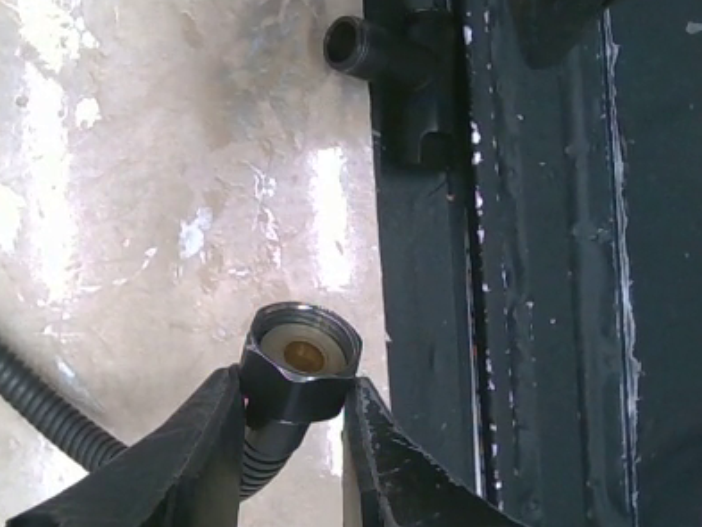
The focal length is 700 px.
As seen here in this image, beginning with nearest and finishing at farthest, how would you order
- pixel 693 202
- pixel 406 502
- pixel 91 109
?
pixel 406 502
pixel 91 109
pixel 693 202

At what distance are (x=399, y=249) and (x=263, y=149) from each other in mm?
67

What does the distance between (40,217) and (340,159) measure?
0.11m

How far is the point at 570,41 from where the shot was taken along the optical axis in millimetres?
227

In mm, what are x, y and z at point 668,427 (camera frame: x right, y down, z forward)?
(135, 70, 297)

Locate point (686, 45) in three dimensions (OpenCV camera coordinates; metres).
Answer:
(0.143, -0.093, 0.301)

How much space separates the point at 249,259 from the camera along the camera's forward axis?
0.871ft

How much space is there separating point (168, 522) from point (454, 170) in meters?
0.23

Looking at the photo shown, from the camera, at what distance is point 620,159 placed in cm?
29.3

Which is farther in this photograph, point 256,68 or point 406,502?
point 256,68

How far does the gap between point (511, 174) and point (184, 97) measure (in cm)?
13.3

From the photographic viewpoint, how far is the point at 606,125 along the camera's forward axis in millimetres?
294

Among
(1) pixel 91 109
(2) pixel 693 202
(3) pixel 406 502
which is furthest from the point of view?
(2) pixel 693 202

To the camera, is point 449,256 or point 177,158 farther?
point 449,256

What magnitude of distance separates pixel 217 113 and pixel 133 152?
3.5cm

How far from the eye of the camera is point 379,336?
0.28m

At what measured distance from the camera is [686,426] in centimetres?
29.9

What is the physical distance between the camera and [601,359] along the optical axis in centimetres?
29.3

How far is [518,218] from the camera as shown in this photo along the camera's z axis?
287 mm

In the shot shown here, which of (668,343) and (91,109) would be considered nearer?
(91,109)

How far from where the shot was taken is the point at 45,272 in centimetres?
24.8

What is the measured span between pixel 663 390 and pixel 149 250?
0.22 meters

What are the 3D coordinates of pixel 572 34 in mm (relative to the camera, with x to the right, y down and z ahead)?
(70, -73, 224)
